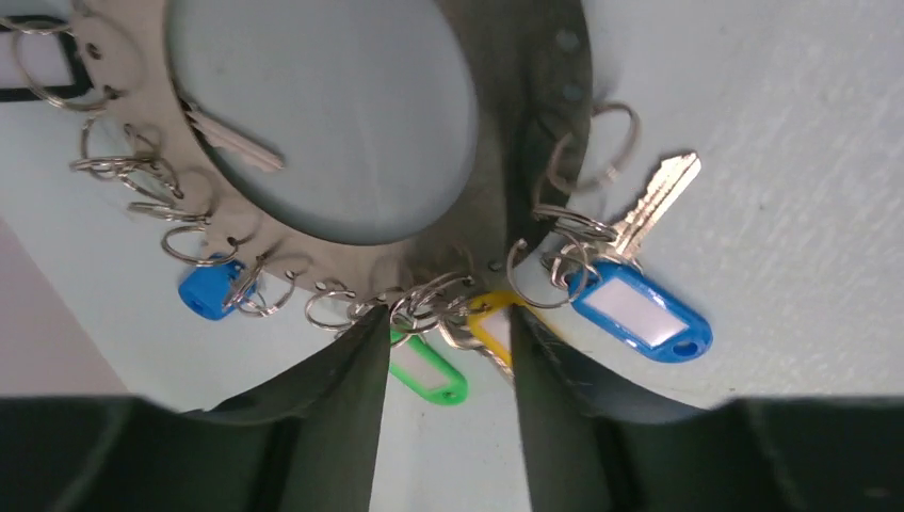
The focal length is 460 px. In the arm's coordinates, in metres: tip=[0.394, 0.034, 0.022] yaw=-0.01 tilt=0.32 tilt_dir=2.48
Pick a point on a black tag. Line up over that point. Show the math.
Black tag: at (26, 94)
Going straight down, the gripper lands at: (451, 312)
Error right in the picture: about -0.143 m
Error up in the picture: about 0.058 m
Picture right, in the arm's axes = (cos(yaw), sin(yaw)) = (cos(-0.01), sin(-0.01)) = (1.000, -0.010)
Picture up, in the arm's axes = (-sin(yaw), cos(yaw)) = (0.010, 1.000)
Move = error right * picture right + error up * picture up = -0.143 * (1.000, -0.010) + 0.058 * (0.010, 1.000) = (-0.142, 0.059) m
Goal = tip + move = (0.394, 0.034) + (-0.142, 0.059) = (0.252, 0.093) m
Length of the move = sqrt((-0.142)^2 + 0.059^2) = 0.154 m
Already lined up (within 0.02 m)? 0.154 >= 0.02, so no
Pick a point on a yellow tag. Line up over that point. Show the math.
Yellow tag: at (494, 325)
Going straight down, the gripper lands at: (451, 312)
Error right in the picture: about 0.014 m
Error up in the picture: about -0.006 m
Picture right, in the arm's axes = (cos(yaw), sin(yaw)) = (cos(-0.01), sin(-0.01)) = (1.000, -0.010)
Picture up, in the arm's axes = (-sin(yaw), cos(yaw)) = (0.010, 1.000)
Move = error right * picture right + error up * picture up = 0.014 * (1.000, -0.010) + (-0.006) * (0.010, 1.000) = (0.014, -0.006) m
Goal = tip + move = (0.394, 0.034) + (0.014, -0.006) = (0.408, 0.028) m
Length of the move = sqrt(0.014^2 + (-0.006)^2) = 0.015 m
Already lined up (within 0.02 m)? 0.015 < 0.02, so yes
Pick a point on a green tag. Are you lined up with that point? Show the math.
Green tag: at (432, 376)
Going straight down, the gripper lands at: (451, 312)
Error right in the picture: about -0.011 m
Error up in the picture: about -0.045 m
Picture right, in the arm's axes = (cos(yaw), sin(yaw)) = (cos(-0.01), sin(-0.01)) = (1.000, -0.010)
Picture up, in the arm's axes = (-sin(yaw), cos(yaw)) = (0.010, 1.000)
Move = error right * picture right + error up * picture up = -0.011 * (1.000, -0.010) + (-0.045) * (0.010, 1.000) = (-0.011, -0.045) m
Goal = tip + move = (0.394, 0.034) + (-0.011, -0.045) = (0.383, -0.011) m
Length of the move = sqrt((-0.011)^2 + (-0.045)^2) = 0.046 m
Lined up (within 0.02 m)? 0.046 >= 0.02, so no
